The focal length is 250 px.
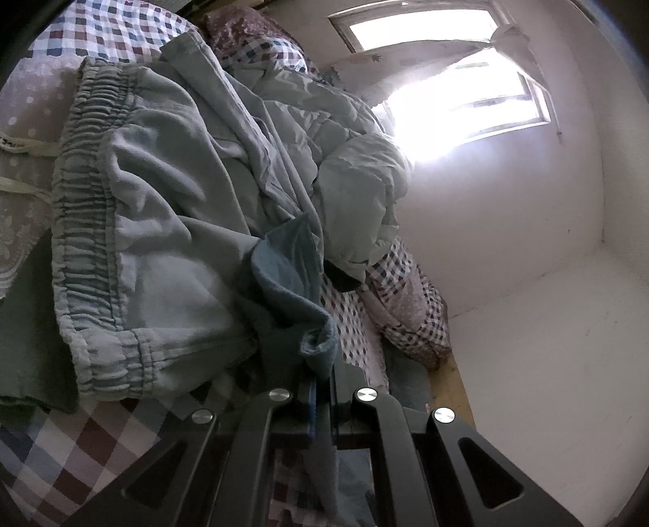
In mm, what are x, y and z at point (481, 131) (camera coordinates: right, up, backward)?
(925, 848, -1007)

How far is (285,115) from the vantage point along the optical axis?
460 mm

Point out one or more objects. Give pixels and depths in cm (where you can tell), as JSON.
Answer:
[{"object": "bedsheet", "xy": [81, 446]}, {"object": "dotted mauve pillow", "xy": [24, 122]}, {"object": "mint quilt", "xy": [357, 178], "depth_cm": 50.0}]

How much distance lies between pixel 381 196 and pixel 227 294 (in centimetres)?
40.6

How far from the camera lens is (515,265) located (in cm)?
136.7

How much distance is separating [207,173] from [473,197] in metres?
1.451

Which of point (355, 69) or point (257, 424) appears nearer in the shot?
point (257, 424)

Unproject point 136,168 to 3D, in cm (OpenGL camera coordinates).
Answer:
(-11.7, 7.2, -11.5)

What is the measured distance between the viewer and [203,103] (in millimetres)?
181

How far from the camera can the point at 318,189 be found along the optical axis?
49.6cm

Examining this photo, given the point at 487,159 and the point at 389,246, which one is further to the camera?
the point at 487,159

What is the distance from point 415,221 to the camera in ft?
4.246

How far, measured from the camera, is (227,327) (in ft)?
0.677

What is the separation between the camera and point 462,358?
131.4 centimetres

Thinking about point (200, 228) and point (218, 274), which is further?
point (218, 274)

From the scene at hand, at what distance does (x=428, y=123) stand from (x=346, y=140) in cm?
90.2

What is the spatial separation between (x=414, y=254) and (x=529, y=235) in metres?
0.906

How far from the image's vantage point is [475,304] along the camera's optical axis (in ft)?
5.132
